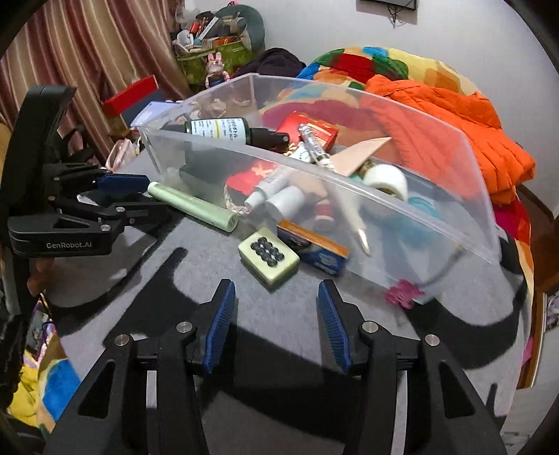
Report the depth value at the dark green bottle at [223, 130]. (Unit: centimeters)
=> 15.3 centimeters, roughly.
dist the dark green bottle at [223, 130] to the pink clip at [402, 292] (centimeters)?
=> Roughly 17.1 centimeters.
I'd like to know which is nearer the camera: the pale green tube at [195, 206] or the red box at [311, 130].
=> Going with the pale green tube.
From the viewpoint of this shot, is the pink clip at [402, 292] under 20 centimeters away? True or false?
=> True
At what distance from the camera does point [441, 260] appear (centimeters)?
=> Estimated at 8.5 centimeters.
